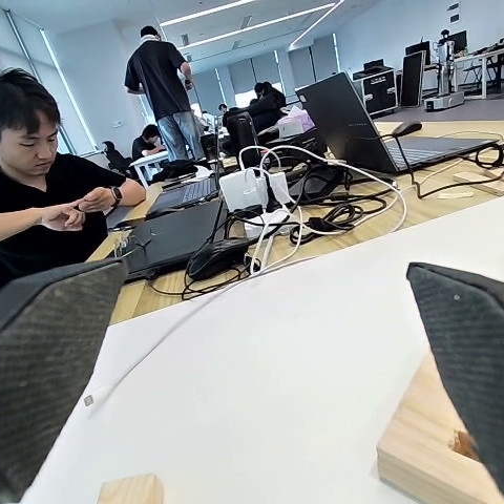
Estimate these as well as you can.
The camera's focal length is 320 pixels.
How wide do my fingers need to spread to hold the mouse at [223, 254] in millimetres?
The mouse at [223, 254]: about 50 mm.

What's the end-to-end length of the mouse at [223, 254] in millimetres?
Probably 106 mm.

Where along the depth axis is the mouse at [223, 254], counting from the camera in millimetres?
About 497 mm.

